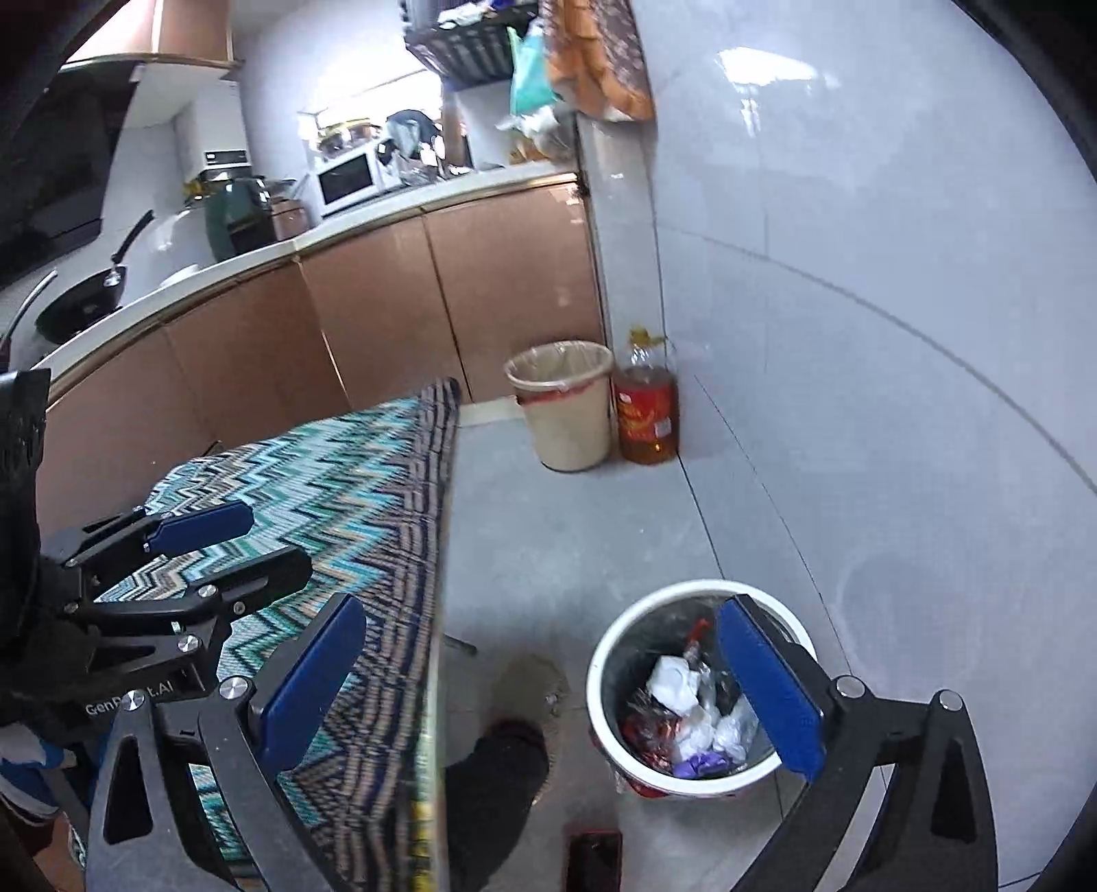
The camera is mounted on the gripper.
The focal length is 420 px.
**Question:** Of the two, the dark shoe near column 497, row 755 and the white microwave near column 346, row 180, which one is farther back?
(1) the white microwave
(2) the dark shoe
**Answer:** 1

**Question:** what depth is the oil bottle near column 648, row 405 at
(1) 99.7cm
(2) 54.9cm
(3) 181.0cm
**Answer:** 1

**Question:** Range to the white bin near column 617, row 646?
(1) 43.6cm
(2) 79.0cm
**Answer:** 1

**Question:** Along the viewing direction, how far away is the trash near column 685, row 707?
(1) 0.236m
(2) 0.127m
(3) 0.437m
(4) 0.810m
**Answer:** 3

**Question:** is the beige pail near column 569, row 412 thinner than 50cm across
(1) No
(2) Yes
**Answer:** 2

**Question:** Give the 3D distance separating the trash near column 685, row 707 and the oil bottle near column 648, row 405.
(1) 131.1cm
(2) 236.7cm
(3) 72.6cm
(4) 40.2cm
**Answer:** 3

